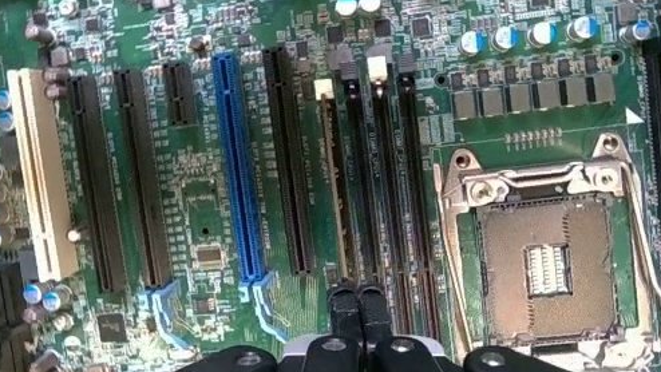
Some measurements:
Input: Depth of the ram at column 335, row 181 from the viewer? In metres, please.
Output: About 0.207 metres from the camera.
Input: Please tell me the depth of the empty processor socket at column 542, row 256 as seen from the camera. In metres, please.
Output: That's 0.206 metres.
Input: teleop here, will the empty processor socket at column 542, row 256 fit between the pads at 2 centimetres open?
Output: No.
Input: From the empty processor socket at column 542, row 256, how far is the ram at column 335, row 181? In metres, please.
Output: About 0.087 metres, straight-line.
